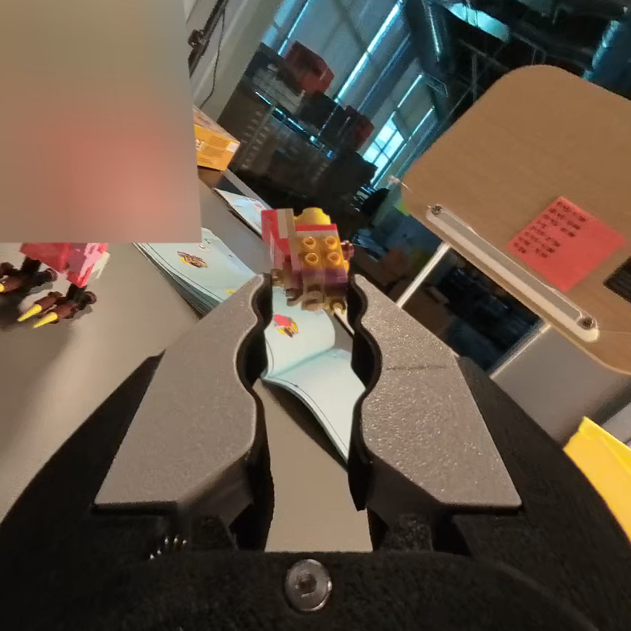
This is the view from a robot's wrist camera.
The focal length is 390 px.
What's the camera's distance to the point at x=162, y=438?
0.074 meters

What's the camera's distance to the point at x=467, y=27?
4.594 meters

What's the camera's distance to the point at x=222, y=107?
3.481 meters

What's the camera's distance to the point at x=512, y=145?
0.455 meters

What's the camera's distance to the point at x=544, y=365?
3.698 meters

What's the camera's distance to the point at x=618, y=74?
3.491 meters

